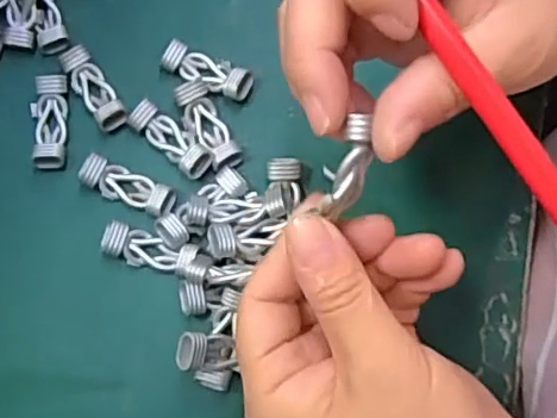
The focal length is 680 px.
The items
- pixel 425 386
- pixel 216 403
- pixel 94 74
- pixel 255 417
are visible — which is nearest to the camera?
pixel 425 386

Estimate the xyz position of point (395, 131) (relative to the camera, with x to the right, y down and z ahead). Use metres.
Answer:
(0.034, -0.023, 0.203)

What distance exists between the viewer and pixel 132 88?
323 mm

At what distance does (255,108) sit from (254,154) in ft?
0.08

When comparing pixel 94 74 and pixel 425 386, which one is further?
pixel 94 74

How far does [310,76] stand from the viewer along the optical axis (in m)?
0.20

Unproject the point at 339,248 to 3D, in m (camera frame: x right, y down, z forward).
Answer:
(0.018, 0.012, 0.212)

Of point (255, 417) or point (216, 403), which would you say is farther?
point (216, 403)

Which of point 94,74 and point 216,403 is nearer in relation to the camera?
point 216,403

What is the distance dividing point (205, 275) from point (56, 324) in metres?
0.07

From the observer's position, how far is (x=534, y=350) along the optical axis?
0.29 meters

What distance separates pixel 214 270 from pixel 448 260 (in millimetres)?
102

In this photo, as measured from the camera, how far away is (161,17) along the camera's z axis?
333 millimetres

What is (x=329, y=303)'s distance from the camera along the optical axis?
0.21 meters

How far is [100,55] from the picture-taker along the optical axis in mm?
324

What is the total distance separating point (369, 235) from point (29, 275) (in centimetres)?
16.4

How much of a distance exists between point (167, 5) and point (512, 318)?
217mm

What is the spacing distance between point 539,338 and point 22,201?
0.23m

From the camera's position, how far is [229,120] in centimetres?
32.0

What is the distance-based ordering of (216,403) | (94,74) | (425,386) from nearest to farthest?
1. (425,386)
2. (216,403)
3. (94,74)

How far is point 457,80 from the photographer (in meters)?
0.20

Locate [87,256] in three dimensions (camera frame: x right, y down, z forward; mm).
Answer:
(-87, 22, 305)

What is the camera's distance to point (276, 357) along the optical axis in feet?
0.72
